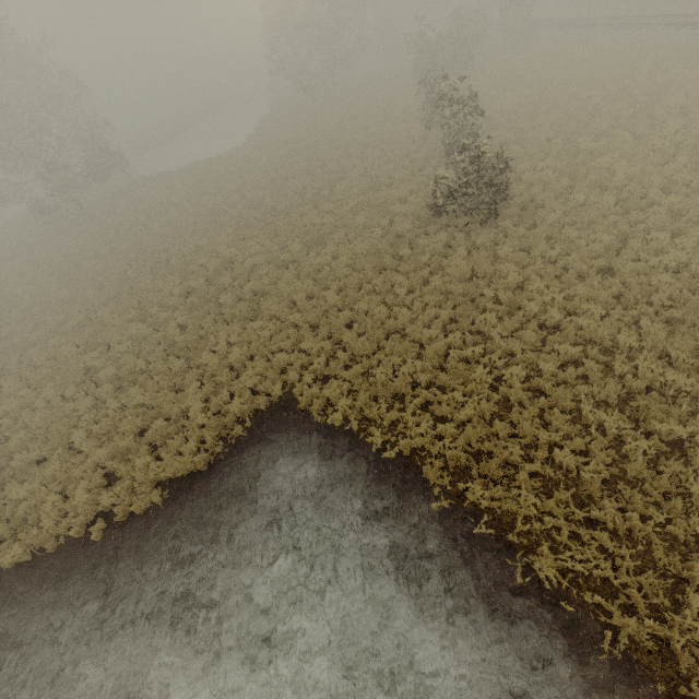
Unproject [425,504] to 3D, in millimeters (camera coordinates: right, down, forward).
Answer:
(1741, 3544, 8016)

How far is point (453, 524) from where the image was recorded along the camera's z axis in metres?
7.55

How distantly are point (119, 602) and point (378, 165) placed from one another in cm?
2372

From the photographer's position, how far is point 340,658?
6.72 m

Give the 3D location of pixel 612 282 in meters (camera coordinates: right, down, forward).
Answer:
(7.93, -2.03, 10.55)

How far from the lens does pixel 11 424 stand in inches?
558

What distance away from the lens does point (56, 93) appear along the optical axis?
32375mm

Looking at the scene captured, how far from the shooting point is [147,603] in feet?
27.3

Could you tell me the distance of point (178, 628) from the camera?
307 inches

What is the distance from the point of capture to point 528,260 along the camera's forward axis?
475 inches

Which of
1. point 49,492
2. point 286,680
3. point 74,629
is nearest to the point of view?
point 286,680

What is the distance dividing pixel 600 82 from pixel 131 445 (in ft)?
98.6

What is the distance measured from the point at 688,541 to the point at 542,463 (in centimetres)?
252

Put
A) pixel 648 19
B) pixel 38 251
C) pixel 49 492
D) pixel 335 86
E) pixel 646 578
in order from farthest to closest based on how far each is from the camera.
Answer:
1. pixel 335 86
2. pixel 38 251
3. pixel 648 19
4. pixel 49 492
5. pixel 646 578

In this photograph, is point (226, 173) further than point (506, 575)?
Yes

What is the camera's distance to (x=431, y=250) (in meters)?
13.8

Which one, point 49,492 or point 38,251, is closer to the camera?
point 49,492

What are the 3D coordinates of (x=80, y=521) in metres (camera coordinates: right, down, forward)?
(-7.73, 4.94, 10.03)

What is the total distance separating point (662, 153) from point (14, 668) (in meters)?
25.5

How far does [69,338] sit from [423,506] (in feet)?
64.3

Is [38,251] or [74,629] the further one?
[38,251]

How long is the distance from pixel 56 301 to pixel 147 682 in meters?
21.9
